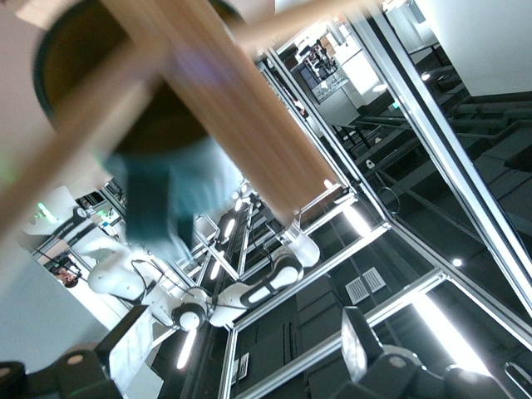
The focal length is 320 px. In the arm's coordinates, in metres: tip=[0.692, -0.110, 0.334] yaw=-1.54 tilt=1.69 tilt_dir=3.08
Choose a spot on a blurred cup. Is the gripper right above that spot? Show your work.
Blurred cup: at (167, 200)
Going straight down, the gripper lands at: (160, 233)
Gap right in the picture ≈ 0.014 m
Gap up in the picture ≈ 0.001 m
Picture right, in the arm's axes = (cos(yaw), sin(yaw)) = (cos(-1.54), sin(-1.54)) = (0.031, -1.000)
Picture up, in the arm's axes = (-sin(yaw), cos(yaw)) = (1.000, 0.031)
Move = gap right * picture right + gap up * picture up = 0.014 * (0.031, -1.000) + 0.001 * (1.000, 0.031) = (0.001, -0.014) m
Target = tip + move = (0.692, -0.110) + (0.001, -0.014) = (0.693, -0.124) m
Distance to move = sqrt(0.001^2 + (-0.014)^2) = 0.014 m
Lined up (within 0.02 m)? 0.014 < 0.02, so yes
